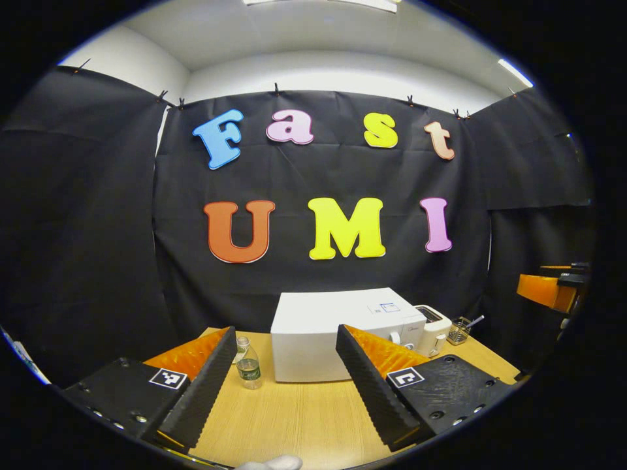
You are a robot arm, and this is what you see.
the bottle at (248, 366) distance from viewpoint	389 mm
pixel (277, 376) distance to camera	436 mm
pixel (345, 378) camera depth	444 mm
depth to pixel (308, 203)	870 mm
